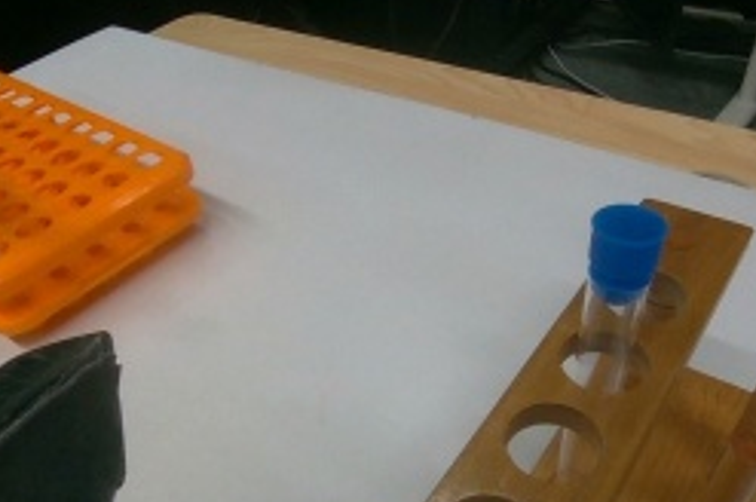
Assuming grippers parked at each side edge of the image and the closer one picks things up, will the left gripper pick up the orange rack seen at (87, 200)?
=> Yes.
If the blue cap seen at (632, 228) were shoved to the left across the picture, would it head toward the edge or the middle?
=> The middle.
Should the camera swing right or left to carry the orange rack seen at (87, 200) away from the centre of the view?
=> Right.
